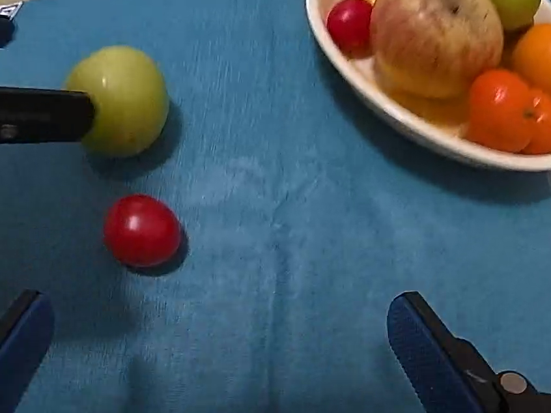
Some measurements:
Q1. Is the small red tomato at [142, 230]'s width under 2.8 inches?
A: Yes
B: No
A1. A: Yes

Q2. Tell me the distance between the camera and the large blotchy apple at [436, 25].
A: 5.9 inches
B: 3.5 inches
C: 2.1 inches
A2. A: 5.9 inches

Q3. What is the depth value of the small red tomato at [142, 230]?
A: 12.4 inches
B: 6.4 inches
C: 3.4 inches
D: 1.8 inches
A3. B: 6.4 inches

